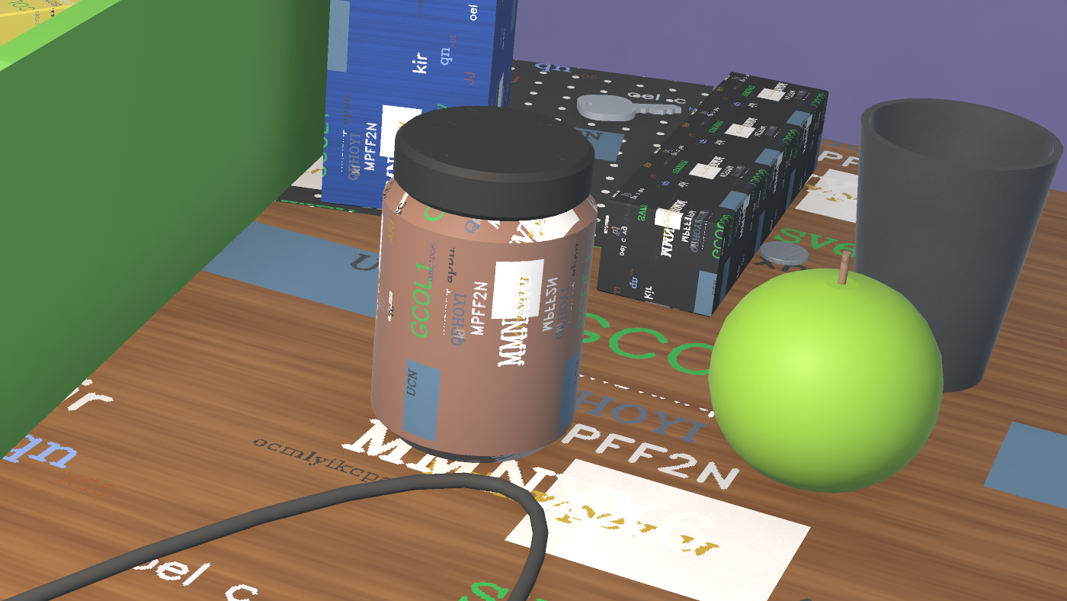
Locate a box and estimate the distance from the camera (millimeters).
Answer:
(711,194), 729 millimeters

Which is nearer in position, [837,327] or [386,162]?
[837,327]

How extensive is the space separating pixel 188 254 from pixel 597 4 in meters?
0.620

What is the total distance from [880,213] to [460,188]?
0.544 ft

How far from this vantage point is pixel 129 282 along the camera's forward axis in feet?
2.140

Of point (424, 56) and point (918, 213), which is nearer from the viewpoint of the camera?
point (918, 213)

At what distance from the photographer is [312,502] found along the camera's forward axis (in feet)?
1.872

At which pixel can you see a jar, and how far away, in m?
[483,282], 0.574 m

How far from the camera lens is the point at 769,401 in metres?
0.578

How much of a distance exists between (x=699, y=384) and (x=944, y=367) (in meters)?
0.085

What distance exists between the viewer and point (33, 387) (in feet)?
1.954

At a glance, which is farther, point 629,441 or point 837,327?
point 629,441

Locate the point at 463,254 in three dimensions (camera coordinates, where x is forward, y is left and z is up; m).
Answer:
(0.571, 0.021, 0.013)

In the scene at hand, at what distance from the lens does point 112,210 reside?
62.8cm

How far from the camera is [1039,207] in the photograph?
65.4 centimetres

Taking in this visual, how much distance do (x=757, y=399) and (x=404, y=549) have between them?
114 mm

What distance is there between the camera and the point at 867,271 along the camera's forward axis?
0.673 metres

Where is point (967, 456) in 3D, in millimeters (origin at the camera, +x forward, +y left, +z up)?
(639, -142, -51)

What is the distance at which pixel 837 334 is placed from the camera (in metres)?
0.574
